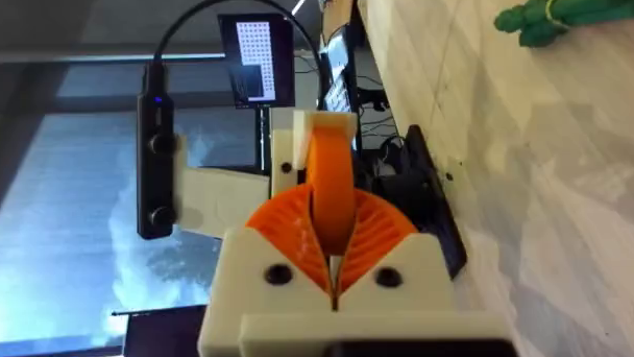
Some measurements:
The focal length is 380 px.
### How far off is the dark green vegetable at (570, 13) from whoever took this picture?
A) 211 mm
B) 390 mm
A) 211 mm

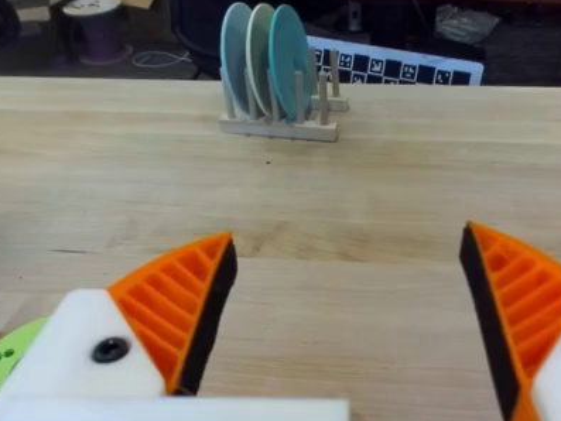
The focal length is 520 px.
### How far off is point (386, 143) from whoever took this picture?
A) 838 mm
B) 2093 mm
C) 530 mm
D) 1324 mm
C) 530 mm

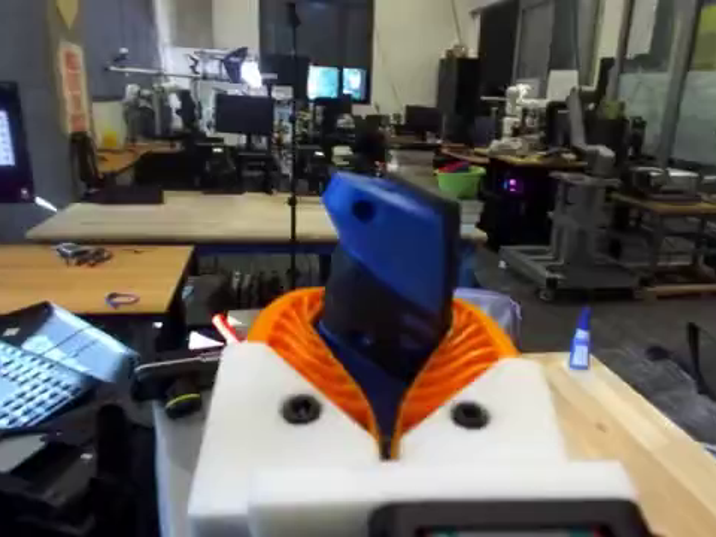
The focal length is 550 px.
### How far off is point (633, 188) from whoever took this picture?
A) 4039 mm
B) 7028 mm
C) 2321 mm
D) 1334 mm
A) 4039 mm

